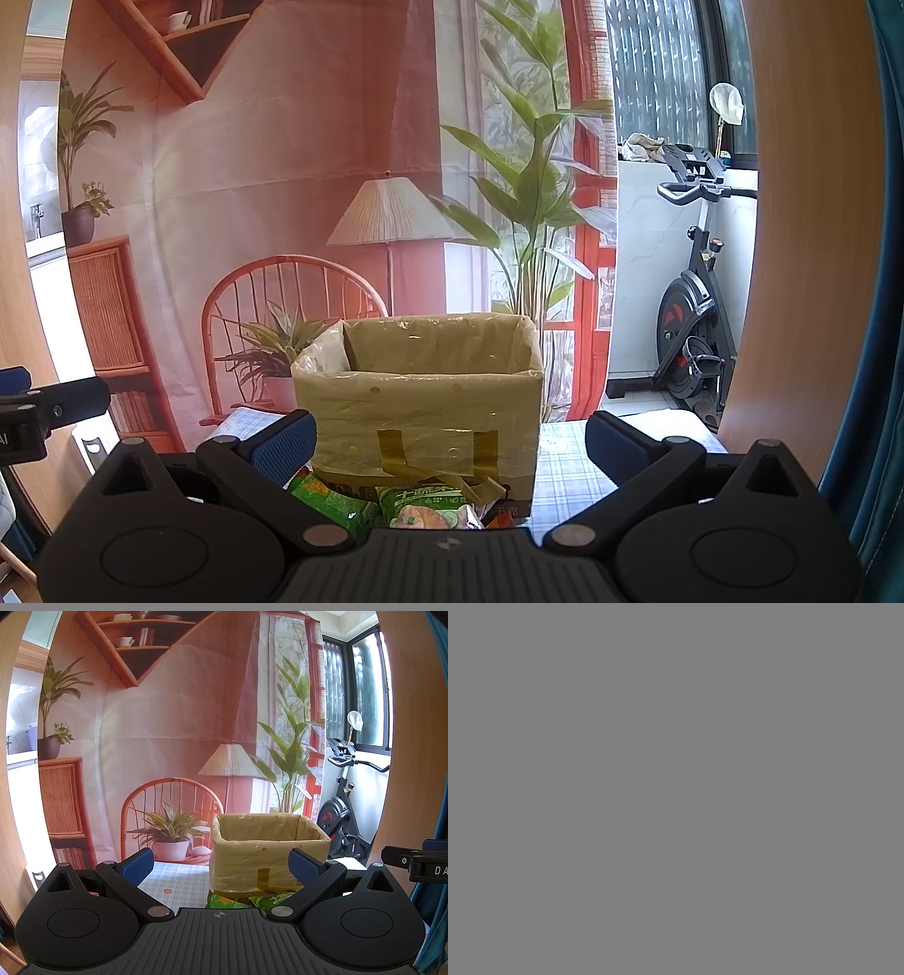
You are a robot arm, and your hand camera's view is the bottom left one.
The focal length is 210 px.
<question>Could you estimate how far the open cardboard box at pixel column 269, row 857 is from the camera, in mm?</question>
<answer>Its depth is about 469 mm.</answer>
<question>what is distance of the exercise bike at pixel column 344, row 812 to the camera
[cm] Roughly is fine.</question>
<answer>Looks like 139 cm.</answer>
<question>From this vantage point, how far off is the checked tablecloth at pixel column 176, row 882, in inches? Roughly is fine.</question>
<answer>That's 25 in.</answer>
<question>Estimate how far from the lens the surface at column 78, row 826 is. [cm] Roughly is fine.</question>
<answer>66 cm or so.</answer>
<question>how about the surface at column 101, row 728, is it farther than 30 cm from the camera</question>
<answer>yes</answer>
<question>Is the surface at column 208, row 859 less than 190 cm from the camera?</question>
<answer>yes</answer>
